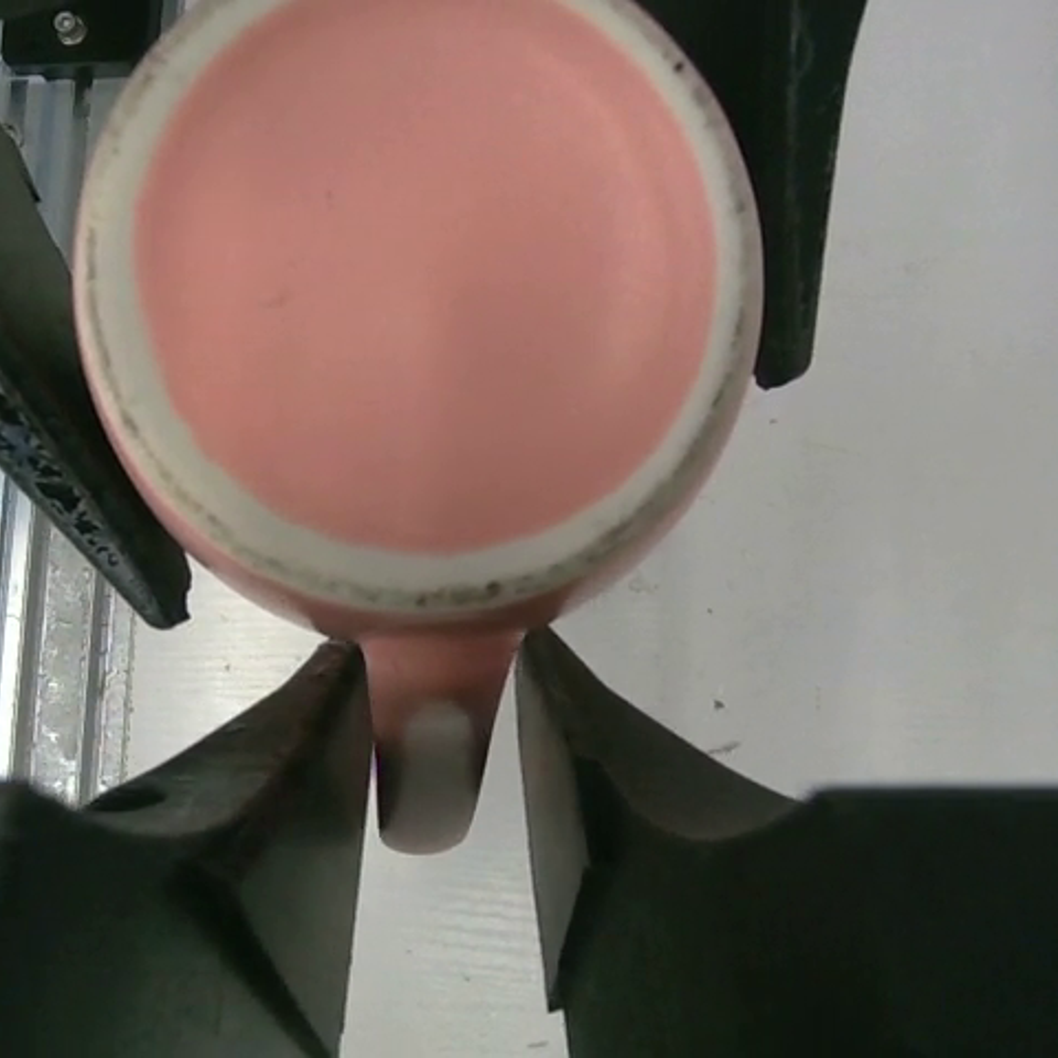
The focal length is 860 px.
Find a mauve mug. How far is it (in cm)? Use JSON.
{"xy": [419, 254], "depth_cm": 7.2}
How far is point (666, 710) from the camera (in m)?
0.324
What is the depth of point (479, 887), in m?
0.323
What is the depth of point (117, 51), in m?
0.374
